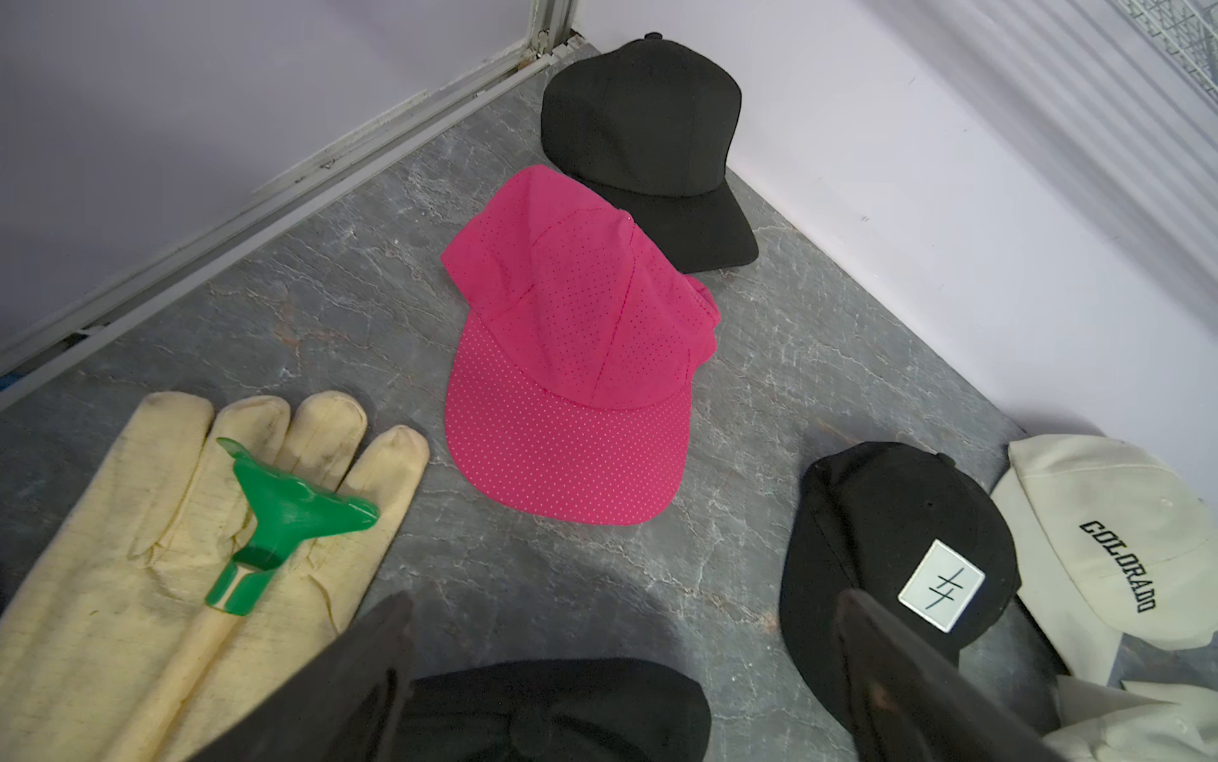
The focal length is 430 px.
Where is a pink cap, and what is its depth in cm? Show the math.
Pixel: (585, 345)
Edges: (524, 511), (605, 200)
Span in pixels = sqrt((605 - 524)**2 + (511 - 200)**2) = 321 px
Physical span ~ 20.0 cm
Distance from the camera = focal length * physical span / span in pixels = 430 * 20.0 / 321 = 26.8 cm
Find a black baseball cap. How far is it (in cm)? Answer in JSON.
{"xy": [890, 503], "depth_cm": 31.2}
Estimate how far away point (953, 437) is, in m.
0.453
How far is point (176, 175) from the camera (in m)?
0.255
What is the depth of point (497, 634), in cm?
24.6
